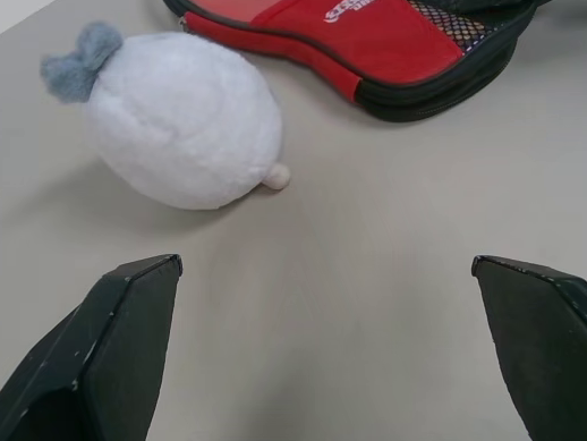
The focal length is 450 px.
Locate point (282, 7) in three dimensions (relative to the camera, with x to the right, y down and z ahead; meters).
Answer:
(-0.006, -0.123, 0.259)

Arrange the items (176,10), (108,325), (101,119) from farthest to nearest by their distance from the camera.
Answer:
1. (176,10)
2. (101,119)
3. (108,325)

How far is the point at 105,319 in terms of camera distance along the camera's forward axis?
6.6cm

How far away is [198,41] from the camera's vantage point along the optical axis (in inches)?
7.19

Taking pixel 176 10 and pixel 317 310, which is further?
pixel 176 10

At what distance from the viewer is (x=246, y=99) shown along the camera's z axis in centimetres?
18.5

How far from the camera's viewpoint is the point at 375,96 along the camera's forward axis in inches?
8.57

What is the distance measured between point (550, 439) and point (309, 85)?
0.206 m

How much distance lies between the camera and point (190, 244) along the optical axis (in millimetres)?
203

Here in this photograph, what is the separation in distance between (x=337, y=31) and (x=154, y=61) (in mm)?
111

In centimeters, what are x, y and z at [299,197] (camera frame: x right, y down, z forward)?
(0.3, -1.0, 20.8)

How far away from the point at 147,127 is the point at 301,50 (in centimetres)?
11.1

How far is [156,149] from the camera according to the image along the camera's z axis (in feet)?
0.561

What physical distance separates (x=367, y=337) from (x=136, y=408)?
103 millimetres

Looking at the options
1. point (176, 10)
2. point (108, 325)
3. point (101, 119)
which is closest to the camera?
point (108, 325)

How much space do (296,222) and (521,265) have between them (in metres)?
0.121

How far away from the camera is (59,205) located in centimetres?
22.3

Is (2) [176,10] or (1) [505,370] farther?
(2) [176,10]

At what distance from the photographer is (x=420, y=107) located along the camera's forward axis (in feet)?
0.711

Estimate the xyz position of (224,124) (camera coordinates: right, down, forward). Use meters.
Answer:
(-0.027, -0.038, 0.179)

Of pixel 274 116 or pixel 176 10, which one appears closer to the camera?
pixel 274 116

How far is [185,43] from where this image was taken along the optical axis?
0.176 meters

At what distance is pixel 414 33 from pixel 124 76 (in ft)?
0.473
